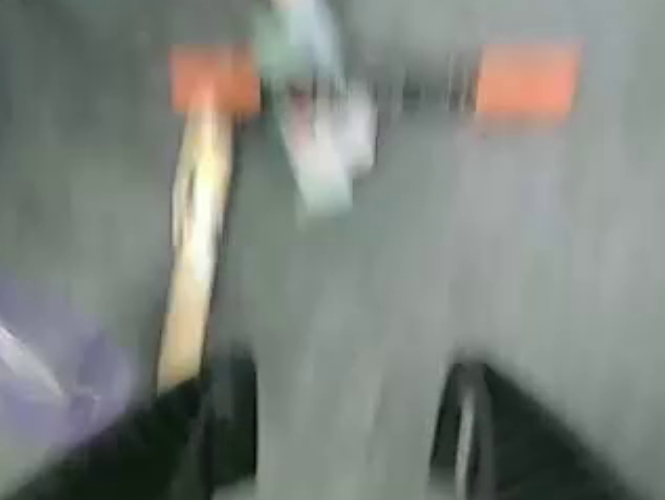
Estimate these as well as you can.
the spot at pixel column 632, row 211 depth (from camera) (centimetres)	32.1
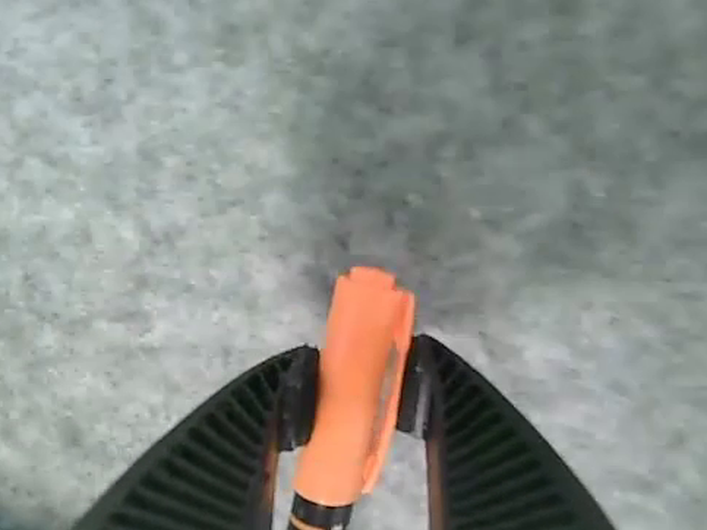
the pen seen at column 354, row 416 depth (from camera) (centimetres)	12.0
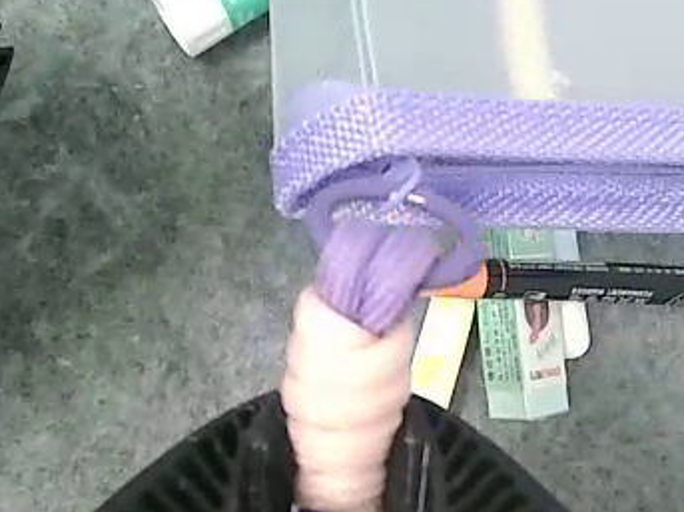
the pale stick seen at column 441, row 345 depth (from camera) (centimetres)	23.4
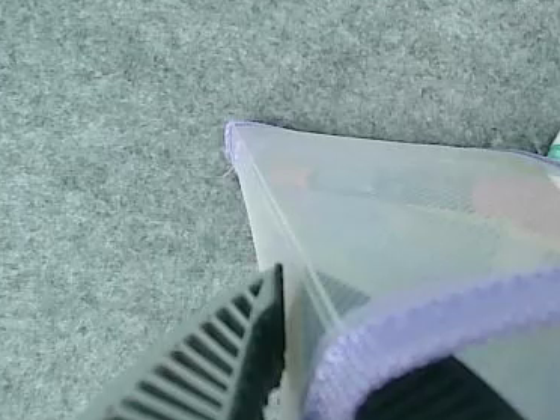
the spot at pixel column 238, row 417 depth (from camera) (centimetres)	9.9
